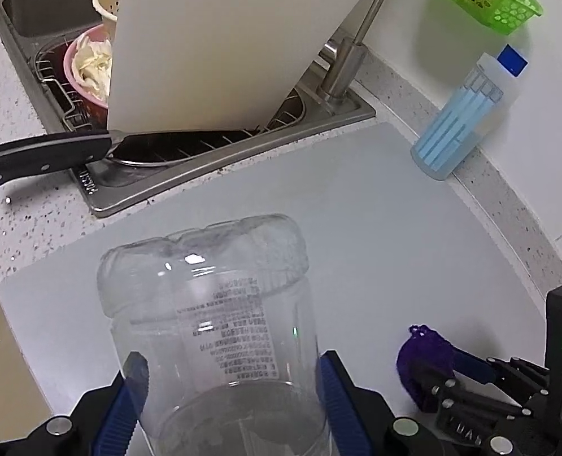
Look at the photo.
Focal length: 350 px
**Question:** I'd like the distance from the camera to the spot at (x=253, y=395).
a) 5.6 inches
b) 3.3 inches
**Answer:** b) 3.3 inches

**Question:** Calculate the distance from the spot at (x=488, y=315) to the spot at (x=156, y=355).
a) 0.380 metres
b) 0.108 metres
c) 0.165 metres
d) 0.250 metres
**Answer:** a) 0.380 metres

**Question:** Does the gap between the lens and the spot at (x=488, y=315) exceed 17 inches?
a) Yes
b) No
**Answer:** b) No

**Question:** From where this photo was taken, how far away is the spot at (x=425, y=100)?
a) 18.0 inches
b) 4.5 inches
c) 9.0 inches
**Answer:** a) 18.0 inches

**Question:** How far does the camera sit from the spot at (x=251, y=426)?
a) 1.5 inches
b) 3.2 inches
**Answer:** b) 3.2 inches

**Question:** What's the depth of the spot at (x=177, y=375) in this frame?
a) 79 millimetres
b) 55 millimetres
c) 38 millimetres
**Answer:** a) 79 millimetres

